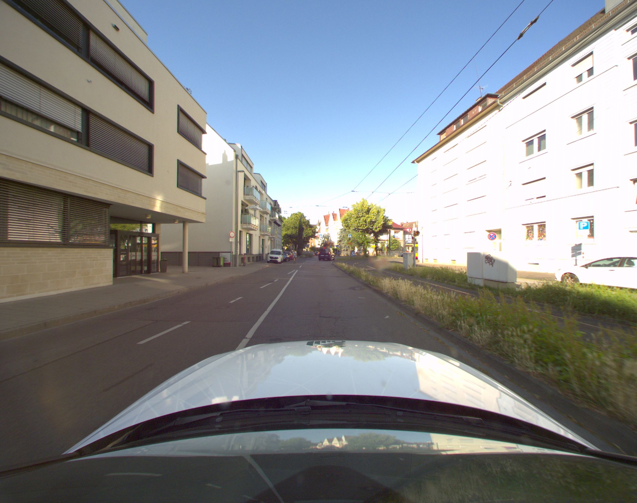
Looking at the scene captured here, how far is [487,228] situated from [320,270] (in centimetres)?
1467

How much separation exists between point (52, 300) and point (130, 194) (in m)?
4.80

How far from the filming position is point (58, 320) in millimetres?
5395

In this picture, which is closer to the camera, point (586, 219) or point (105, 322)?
point (105, 322)

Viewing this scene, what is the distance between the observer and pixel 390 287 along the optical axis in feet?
27.1

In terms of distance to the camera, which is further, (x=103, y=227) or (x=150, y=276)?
(x=150, y=276)

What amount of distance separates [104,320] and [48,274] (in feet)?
12.9

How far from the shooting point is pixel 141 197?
1075 centimetres

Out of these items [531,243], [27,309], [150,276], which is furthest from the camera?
[531,243]

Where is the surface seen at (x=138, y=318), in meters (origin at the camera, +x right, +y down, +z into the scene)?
(-4.55, 1.66, 5.87)

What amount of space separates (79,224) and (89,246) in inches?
34.8

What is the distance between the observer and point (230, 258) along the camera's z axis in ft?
70.4

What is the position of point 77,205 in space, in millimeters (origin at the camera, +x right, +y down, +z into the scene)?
(-8940, -1616, 8666)

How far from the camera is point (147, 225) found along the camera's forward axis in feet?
54.4

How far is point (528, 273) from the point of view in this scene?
15.8m

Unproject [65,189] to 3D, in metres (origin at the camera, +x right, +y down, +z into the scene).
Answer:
(-8.30, -1.92, 7.68)

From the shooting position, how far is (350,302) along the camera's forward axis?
7.16 m

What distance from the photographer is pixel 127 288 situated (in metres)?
9.33

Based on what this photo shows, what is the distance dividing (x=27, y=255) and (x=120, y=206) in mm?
3649

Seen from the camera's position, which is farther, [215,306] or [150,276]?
[150,276]

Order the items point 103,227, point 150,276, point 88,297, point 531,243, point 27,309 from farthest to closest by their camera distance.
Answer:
point 531,243 > point 150,276 > point 103,227 > point 88,297 > point 27,309

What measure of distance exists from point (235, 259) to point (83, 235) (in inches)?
516

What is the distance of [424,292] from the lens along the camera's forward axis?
6358 mm
